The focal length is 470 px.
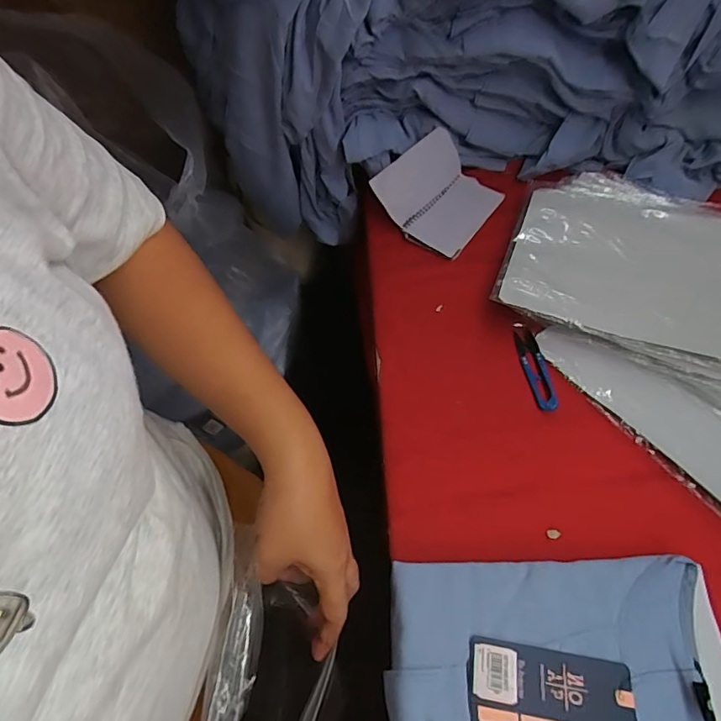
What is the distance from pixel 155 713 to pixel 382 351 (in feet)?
1.280

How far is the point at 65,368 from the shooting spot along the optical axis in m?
0.197

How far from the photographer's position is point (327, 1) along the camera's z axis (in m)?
0.523

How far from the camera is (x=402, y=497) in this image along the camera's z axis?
1.576ft

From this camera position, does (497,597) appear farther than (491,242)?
No

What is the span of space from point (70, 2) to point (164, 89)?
0.587 ft

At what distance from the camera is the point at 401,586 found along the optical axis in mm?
404

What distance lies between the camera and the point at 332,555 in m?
0.355

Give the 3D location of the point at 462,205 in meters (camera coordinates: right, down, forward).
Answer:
(0.145, -0.221, 0.671)

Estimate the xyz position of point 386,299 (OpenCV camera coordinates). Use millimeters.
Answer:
(33, -77, 599)

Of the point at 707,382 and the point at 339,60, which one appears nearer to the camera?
the point at 707,382

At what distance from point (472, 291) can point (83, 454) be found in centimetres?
48.8

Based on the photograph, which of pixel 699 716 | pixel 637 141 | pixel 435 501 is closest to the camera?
pixel 699 716

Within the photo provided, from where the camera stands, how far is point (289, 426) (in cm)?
34.5

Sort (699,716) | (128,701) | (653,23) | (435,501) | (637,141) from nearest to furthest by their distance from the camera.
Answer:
(128,701)
(699,716)
(435,501)
(653,23)
(637,141)

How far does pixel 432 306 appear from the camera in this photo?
1.944ft

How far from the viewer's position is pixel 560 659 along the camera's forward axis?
368 millimetres

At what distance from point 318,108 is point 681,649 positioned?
2.201ft

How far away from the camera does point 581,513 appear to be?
17.91 inches

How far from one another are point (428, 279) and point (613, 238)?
0.232 metres

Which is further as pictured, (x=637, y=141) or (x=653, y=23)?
(x=637, y=141)

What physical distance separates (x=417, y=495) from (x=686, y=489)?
0.251 m

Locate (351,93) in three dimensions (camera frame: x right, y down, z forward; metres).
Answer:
(-0.012, -0.359, 0.634)
